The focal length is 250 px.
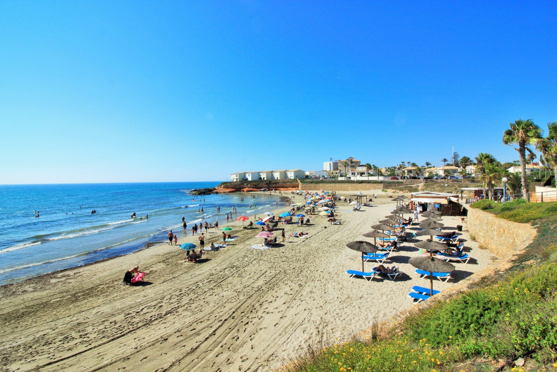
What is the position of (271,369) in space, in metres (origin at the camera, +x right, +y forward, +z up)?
(-0.15, 5.80, -4.27)

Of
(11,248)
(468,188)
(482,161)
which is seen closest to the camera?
(11,248)

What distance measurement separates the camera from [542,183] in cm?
2798

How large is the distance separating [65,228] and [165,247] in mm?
20323

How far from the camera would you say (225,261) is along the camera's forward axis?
15.1 meters

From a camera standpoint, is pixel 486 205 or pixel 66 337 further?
pixel 486 205

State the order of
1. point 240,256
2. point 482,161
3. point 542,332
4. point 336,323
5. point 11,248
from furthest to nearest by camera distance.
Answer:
point 482,161 > point 11,248 > point 240,256 > point 336,323 > point 542,332

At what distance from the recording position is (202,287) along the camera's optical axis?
446 inches

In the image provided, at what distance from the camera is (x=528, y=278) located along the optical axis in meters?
4.73

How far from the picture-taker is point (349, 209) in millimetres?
34750

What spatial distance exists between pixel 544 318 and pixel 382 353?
2177mm

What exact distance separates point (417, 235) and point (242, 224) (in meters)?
17.8

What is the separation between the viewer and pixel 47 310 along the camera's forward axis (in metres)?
10.2

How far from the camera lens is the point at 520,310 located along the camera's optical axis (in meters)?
3.77

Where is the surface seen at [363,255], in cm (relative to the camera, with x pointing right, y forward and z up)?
(406, 1192, -332)

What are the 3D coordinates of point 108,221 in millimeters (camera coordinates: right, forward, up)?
(-24353, 35625, -5036)

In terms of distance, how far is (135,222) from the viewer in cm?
3331

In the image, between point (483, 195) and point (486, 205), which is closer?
point (486, 205)

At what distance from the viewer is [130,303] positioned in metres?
10.1

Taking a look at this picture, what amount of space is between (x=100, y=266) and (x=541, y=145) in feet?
95.6

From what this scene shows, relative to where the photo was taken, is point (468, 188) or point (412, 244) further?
point (468, 188)

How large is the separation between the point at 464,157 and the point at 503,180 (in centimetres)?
5522

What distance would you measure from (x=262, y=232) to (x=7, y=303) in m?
13.6
